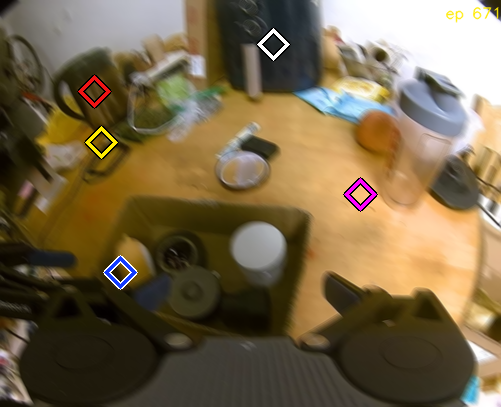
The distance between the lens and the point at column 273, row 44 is 0.421 m.
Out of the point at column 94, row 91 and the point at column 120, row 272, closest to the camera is the point at column 120, row 272.
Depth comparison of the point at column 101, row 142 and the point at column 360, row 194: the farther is the point at column 101, row 142.
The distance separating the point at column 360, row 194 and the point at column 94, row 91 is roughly 0.724 m.
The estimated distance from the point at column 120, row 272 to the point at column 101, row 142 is 0.509 m.
